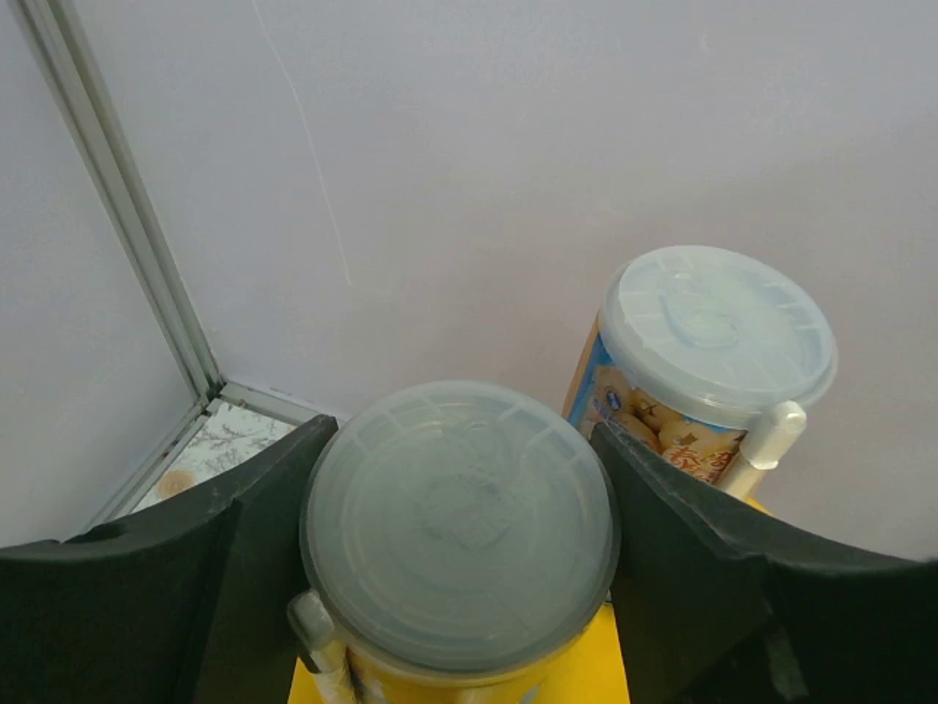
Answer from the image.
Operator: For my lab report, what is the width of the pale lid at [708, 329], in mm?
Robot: 63
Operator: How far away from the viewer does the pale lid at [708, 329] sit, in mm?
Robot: 154
